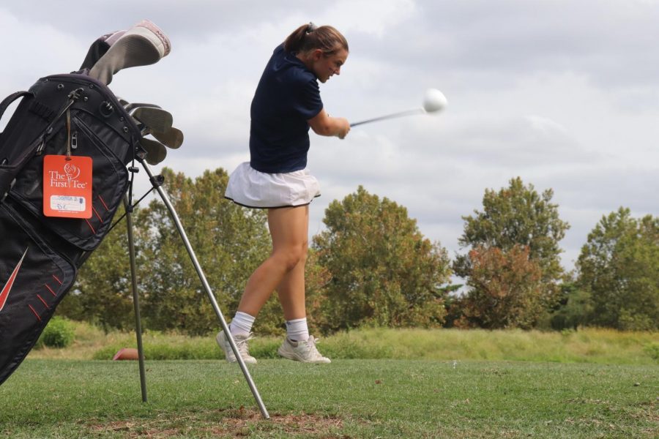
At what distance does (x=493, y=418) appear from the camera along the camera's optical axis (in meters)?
4.74

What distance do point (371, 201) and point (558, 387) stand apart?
148 feet

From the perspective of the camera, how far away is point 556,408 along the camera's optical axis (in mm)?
5102

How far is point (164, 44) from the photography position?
4.60m

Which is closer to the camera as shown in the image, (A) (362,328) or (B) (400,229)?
(A) (362,328)

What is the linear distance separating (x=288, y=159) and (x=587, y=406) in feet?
8.71

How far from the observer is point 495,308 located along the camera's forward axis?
150 ft

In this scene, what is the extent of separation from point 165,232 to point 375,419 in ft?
117

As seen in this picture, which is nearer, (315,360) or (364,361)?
(315,360)

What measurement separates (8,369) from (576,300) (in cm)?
4694

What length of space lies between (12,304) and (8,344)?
22 centimetres

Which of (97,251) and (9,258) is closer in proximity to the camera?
(9,258)

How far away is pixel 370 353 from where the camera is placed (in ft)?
54.4

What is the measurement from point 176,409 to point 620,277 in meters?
44.1

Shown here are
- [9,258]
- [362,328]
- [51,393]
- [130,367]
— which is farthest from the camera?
[362,328]

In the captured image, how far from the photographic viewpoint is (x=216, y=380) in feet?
23.3

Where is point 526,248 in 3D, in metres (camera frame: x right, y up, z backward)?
(12.60, -1.85, -47.88)

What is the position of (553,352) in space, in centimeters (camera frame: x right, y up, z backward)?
(666, -396, -2225)

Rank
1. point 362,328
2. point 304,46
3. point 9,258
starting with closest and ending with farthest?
1. point 9,258
2. point 304,46
3. point 362,328

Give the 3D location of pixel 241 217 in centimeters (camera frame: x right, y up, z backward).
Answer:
(-446, 9, -3809)

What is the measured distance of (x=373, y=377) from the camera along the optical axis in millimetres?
7348

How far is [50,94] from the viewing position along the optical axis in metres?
4.03

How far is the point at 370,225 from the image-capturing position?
45188 mm
